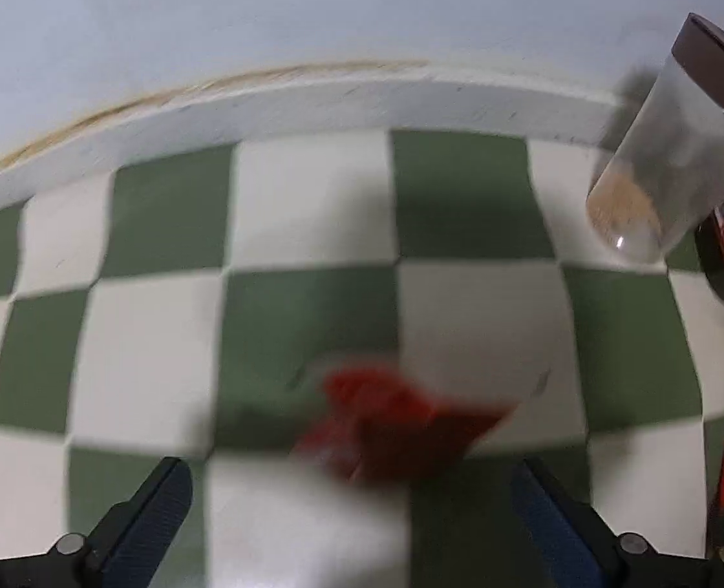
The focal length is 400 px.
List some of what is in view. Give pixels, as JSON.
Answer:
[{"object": "crumpled red wrapper", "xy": [399, 431]}]

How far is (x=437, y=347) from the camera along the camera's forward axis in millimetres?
157

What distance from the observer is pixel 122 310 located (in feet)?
0.540

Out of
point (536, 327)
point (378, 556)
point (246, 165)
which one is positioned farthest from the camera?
point (246, 165)

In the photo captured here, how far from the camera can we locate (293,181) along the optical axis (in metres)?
0.193

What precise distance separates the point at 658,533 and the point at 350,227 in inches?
8.20

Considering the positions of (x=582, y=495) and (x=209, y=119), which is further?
(x=209, y=119)

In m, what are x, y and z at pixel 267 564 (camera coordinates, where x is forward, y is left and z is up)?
(0.120, 0.036, -0.101)

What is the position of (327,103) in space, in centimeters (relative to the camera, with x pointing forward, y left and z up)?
(19.5, 1.8, 10.4)

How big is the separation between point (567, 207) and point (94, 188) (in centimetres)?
27.5

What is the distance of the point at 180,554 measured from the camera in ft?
0.392

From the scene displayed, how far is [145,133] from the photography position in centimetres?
19.1

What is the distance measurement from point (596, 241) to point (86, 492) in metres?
0.279

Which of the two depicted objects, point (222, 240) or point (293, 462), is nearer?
point (293, 462)

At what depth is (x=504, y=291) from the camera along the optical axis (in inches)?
6.64

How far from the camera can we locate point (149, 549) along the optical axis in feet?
0.221

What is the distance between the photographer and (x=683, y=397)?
0.480ft

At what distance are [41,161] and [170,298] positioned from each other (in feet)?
0.508
